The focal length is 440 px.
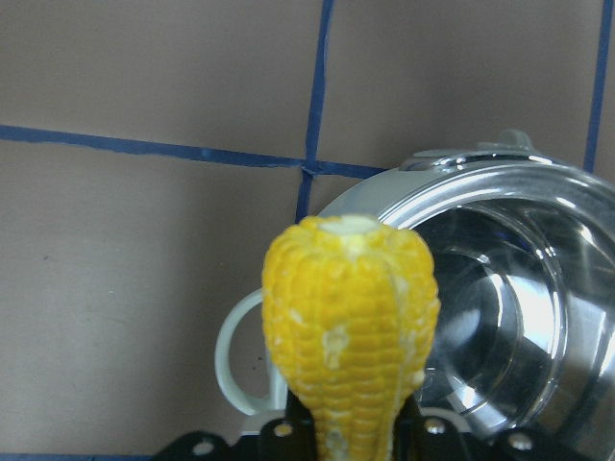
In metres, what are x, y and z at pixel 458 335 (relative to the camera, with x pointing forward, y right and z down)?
(0.355, 0.118, 0.085)

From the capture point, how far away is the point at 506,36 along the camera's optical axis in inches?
14.19

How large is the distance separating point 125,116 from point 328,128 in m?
0.149

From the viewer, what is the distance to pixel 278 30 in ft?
1.091

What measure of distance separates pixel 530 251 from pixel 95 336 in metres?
0.326

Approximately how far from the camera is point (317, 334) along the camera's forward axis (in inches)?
4.72

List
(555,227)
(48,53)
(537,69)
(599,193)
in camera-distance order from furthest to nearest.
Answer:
1. (537,69)
2. (48,53)
3. (555,227)
4. (599,193)

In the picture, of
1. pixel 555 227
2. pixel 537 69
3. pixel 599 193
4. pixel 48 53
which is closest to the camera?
pixel 599 193

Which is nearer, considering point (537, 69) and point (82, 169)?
point (82, 169)

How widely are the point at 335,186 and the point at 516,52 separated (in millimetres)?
186

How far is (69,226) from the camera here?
0.325m

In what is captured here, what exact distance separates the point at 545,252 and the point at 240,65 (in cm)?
25.7

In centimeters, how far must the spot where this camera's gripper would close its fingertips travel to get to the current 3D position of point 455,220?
19.9

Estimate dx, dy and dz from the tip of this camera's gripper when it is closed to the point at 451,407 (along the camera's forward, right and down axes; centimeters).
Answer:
(19.1, 9.9, 8.3)

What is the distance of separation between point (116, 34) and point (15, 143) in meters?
0.106

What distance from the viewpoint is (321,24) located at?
33.7cm

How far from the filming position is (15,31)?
1.009 ft

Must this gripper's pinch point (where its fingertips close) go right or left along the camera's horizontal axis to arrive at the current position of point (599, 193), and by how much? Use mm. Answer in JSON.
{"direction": "right", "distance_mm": 147}

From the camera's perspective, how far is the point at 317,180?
347mm

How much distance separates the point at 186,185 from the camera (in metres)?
0.332

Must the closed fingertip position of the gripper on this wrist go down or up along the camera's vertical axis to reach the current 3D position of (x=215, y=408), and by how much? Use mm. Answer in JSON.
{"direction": "down", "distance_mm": 83}

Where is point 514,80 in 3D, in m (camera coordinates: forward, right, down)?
(0.364, 0.167, -0.123)

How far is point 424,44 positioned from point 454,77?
35mm

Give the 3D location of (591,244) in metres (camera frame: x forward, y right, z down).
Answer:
(0.272, 0.171, 0.009)

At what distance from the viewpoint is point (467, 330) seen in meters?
0.356

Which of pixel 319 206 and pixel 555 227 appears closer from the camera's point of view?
pixel 555 227

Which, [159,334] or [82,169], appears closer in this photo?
[82,169]
